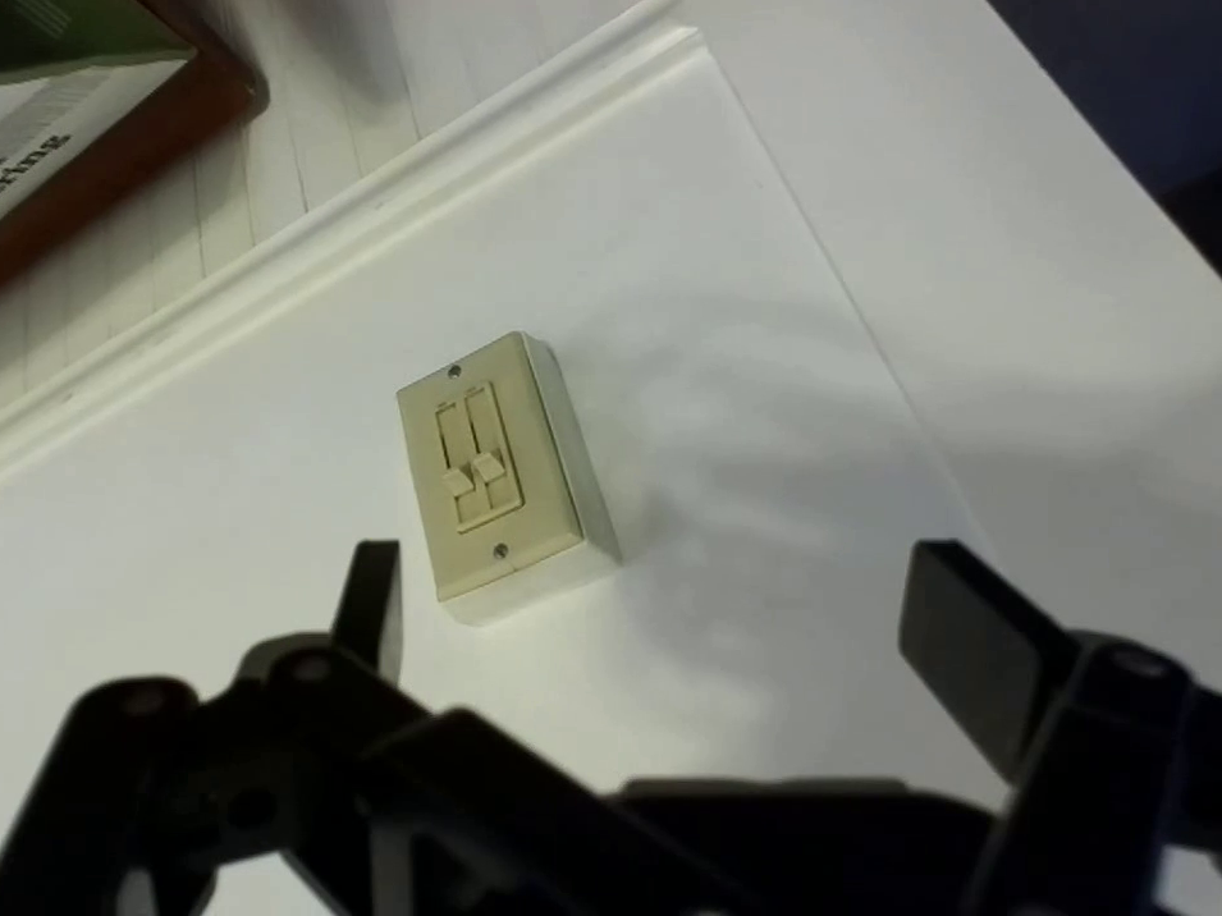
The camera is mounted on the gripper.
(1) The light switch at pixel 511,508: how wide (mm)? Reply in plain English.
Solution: 80 mm wide.
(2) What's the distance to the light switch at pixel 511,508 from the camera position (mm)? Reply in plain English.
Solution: 406 mm from the camera.
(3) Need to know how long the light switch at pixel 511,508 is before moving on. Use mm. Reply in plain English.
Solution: around 118 mm
